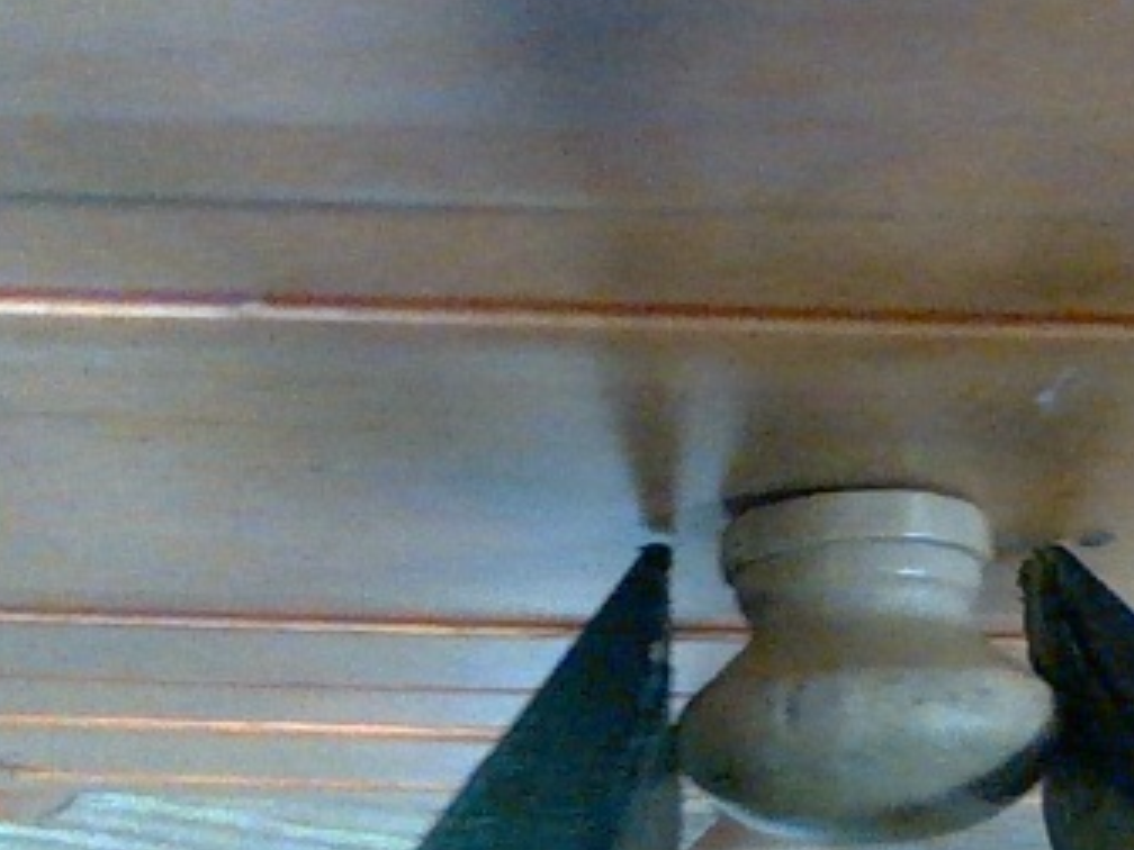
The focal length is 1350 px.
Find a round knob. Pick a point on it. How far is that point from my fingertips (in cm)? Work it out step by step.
Where the fingertips would meet: at (822, 581), depth ≈ 10.0 cm
Round knob: at (869, 720), depth ≈ 8.1 cm
Forward = object depth - fingertip depth = 8.1 - 10.0 = -1.9 cm
Right of the fingertips ≈ 0.1 cm
Down from the fingertips ≈ 0.4 cm
Straight-line distance = √(forward² + right² + down²) = √((-1.9)² + 0.1² + 0.4²) = 1.9 cm
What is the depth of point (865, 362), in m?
0.07
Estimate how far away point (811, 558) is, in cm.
8.6
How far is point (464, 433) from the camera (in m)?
0.08
